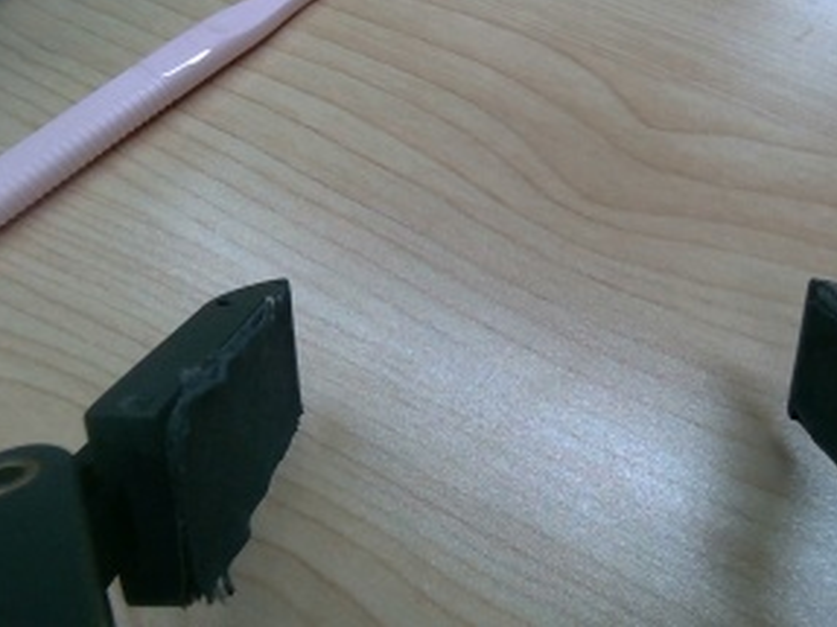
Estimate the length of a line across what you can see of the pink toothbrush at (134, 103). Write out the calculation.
Real size ≈ 1.1 cm
Edges: (117, 79), (146, 120)
Size in the image = √((146 − 117)² + (120 − 79)²) = 50 px
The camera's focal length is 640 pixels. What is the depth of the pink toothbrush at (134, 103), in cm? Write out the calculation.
Depth = focal length × real size ÷ size in the image = 640 × 1.1 ÷ 50 = 14.1 cm
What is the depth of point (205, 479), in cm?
6.5
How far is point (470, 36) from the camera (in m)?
0.157
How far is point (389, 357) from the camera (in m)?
0.115
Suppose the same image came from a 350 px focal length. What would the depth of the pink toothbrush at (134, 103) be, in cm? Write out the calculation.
Depth = focal length × real size ÷ size in the image = 350 × 1.1 ÷ 50 = 7.7 cm
